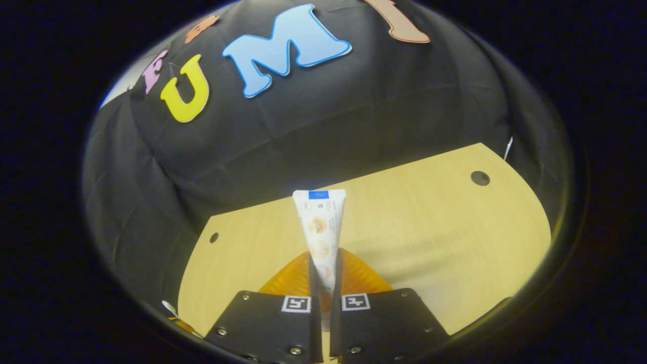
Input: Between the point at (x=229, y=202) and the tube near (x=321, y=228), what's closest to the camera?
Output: The tube near (x=321, y=228)
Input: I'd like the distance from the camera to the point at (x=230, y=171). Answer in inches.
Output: ~22.2 inches
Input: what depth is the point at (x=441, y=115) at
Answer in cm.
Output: ~36.6 centimetres
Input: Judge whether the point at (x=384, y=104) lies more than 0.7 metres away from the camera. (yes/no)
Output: No
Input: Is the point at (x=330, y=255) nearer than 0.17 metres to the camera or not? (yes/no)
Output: Yes
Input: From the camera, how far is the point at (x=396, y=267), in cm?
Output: ~21.7 centimetres
